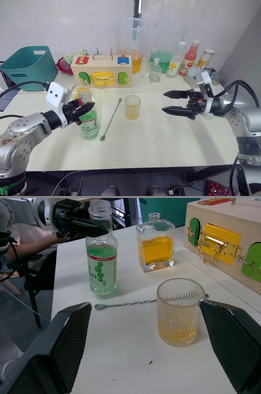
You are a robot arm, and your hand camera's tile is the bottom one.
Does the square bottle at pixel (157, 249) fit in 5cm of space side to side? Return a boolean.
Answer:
False
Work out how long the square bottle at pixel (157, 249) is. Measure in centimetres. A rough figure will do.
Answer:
About 15cm, I think.
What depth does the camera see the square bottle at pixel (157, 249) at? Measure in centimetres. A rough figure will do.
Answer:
About 42cm.
